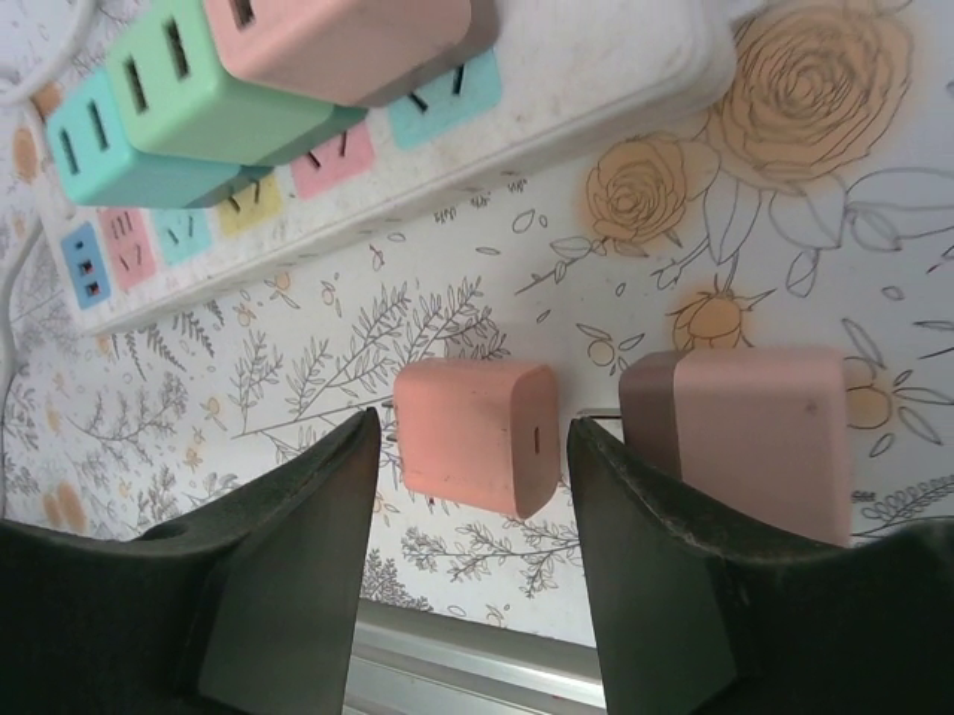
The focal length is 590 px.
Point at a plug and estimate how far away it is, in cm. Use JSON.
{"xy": [359, 52], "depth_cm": 11.3}
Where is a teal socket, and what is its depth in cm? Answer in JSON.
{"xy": [105, 172], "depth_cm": 15.0}
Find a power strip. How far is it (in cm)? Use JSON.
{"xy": [577, 75], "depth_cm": 12.2}
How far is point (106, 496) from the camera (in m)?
0.381
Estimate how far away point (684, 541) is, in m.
0.071
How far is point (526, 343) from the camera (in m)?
0.178
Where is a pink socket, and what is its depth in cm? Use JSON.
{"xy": [479, 423], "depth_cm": 16.0}
